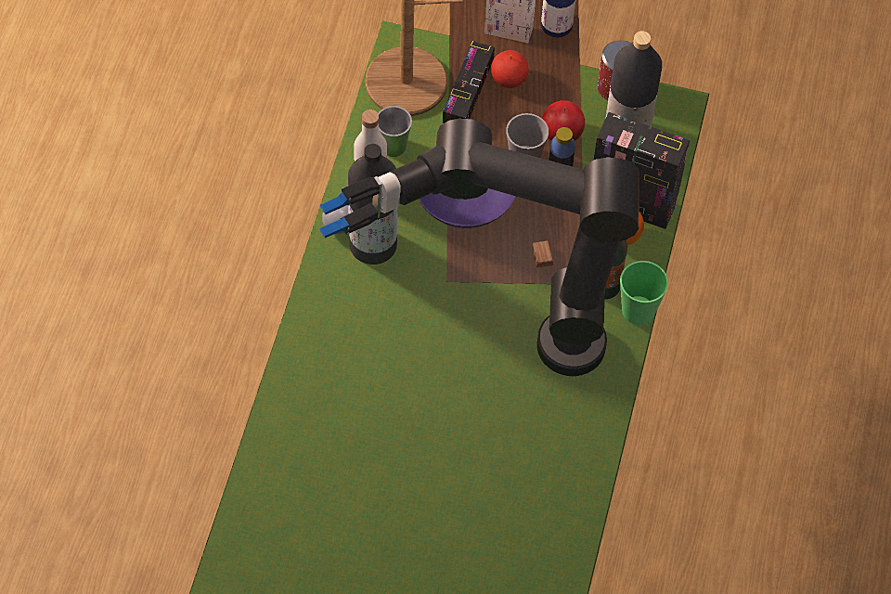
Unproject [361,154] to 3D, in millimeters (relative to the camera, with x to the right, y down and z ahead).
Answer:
(-153, -259, 4177)

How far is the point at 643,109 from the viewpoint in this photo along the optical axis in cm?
424.0

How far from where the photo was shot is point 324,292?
4.19 m

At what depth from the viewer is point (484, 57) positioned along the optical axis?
14.495 feet

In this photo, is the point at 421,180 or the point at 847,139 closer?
the point at 421,180

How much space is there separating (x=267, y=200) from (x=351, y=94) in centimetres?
35.4

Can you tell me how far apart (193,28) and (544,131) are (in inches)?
59.84

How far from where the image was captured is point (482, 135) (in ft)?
12.78

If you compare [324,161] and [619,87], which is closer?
[619,87]

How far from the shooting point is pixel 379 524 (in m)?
3.97

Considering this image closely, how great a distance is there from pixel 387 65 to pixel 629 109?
504 millimetres

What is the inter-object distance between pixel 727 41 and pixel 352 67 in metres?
0.91

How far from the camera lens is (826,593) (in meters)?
4.85

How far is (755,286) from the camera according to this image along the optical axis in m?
5.22

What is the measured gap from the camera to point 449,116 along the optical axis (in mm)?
4359

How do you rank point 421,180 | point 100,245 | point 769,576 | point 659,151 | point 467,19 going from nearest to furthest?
point 421,180 → point 659,151 → point 467,19 → point 769,576 → point 100,245

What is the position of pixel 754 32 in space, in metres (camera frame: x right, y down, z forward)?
(0.749, -0.641, 5.580)
